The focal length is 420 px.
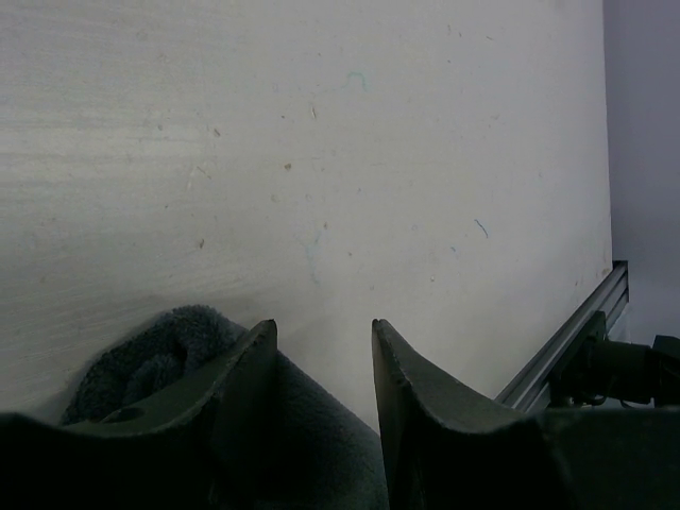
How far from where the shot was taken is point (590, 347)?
45.5 cm

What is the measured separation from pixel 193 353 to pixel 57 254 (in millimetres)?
47

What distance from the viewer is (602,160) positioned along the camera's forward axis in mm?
578

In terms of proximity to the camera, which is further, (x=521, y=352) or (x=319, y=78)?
(x=521, y=352)

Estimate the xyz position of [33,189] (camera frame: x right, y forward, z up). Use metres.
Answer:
(-0.083, 0.109, 0.018)

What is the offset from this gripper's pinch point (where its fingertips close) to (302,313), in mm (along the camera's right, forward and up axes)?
(-11, 29, 1)

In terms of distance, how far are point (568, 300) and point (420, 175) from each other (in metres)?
0.318

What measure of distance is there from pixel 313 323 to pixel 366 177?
7.7cm

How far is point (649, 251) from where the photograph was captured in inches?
25.78

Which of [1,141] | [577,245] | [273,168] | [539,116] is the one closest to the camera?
[1,141]

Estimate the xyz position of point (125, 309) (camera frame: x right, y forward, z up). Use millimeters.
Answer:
(-68, 126, -16)

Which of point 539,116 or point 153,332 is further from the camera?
point 539,116

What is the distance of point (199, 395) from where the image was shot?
0.082 meters

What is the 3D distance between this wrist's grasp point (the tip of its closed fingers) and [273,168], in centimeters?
6.6

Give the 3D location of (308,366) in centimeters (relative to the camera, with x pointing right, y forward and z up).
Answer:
(-1.7, 18.0, -4.7)

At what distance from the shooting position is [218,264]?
0.148 m

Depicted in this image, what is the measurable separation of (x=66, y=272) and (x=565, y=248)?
0.464m

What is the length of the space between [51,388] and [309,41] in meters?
0.160

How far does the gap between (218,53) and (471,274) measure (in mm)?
213

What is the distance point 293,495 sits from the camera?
137mm

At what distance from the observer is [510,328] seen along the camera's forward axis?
1.125 ft

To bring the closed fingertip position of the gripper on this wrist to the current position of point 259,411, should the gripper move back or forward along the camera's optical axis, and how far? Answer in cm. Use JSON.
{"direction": "back", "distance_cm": 3.4}

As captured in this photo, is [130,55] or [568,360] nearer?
[130,55]

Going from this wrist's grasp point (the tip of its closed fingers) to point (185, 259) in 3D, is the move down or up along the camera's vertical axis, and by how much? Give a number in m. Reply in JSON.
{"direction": "up", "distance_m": 0.024}

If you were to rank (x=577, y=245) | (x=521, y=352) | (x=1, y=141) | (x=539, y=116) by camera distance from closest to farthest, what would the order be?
(x=1, y=141), (x=521, y=352), (x=539, y=116), (x=577, y=245)

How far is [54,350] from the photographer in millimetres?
112

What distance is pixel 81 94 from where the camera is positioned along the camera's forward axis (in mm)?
116
